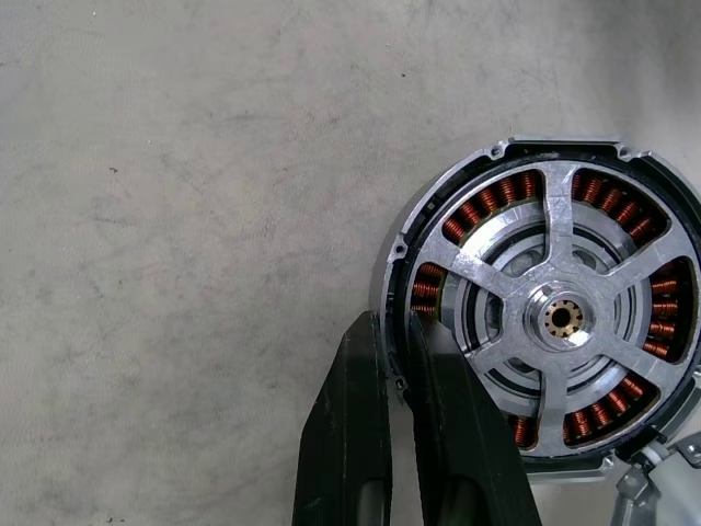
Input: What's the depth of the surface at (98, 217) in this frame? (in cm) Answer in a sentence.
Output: Measured from the camera, the surface at (98, 217) is 10.6cm away.
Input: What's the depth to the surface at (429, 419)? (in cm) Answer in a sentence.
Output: Measured from the camera, the surface at (429, 419) is 6.9cm away.
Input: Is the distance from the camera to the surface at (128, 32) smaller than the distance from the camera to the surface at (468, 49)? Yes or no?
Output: Yes
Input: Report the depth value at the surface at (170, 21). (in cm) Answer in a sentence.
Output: From the viewpoint of this photo, the surface at (170, 21) is 11.2cm away.
